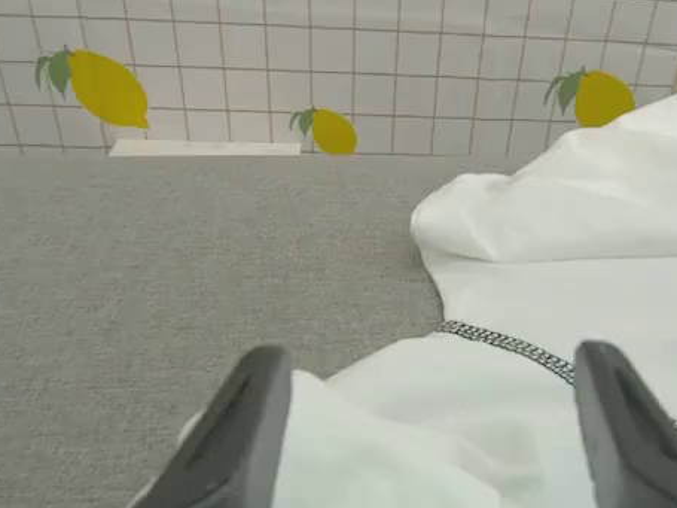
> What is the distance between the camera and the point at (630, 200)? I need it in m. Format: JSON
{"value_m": 0.295}
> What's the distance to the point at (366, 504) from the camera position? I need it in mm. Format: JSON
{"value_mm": 177}
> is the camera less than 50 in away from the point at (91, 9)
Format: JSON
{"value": true}
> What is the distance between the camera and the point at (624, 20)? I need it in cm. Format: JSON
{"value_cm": 83.2}
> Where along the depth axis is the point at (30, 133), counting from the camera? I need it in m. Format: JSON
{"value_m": 0.905}
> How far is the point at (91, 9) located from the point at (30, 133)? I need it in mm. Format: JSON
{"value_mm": 174}
